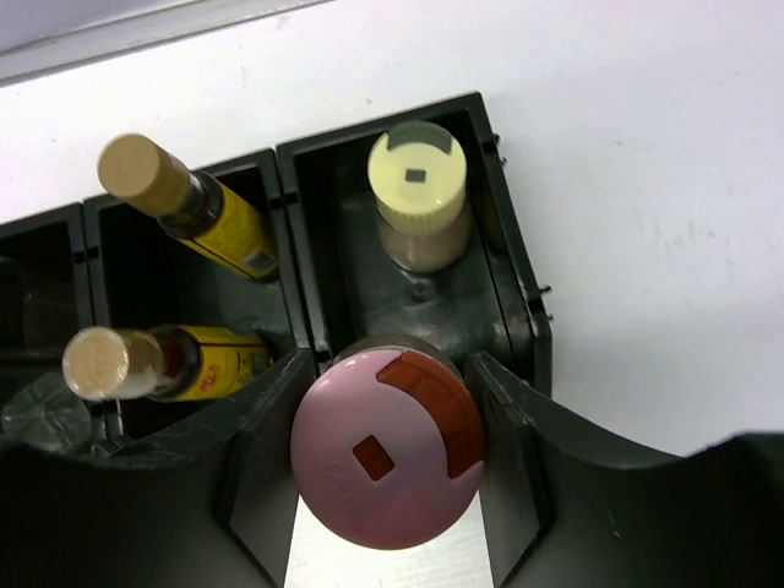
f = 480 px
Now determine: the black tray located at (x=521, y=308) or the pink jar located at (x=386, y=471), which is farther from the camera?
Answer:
The black tray
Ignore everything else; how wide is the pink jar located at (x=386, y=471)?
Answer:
0.048 metres
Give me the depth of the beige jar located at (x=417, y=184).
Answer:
0.229 metres
